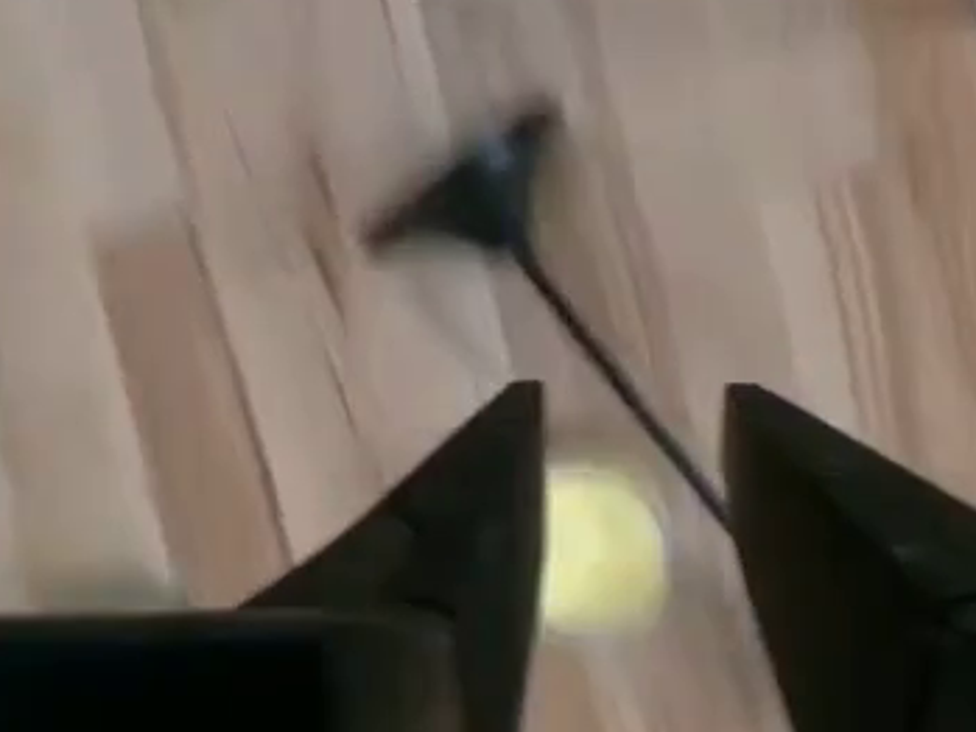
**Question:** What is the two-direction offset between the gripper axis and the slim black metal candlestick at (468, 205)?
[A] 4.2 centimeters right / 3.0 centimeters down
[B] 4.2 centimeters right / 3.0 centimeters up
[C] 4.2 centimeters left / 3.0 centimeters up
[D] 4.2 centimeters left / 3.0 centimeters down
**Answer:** [D] 4.2 centimeters left / 3.0 centimeters down

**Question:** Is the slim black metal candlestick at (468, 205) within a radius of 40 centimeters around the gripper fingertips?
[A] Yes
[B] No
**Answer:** [A] Yes

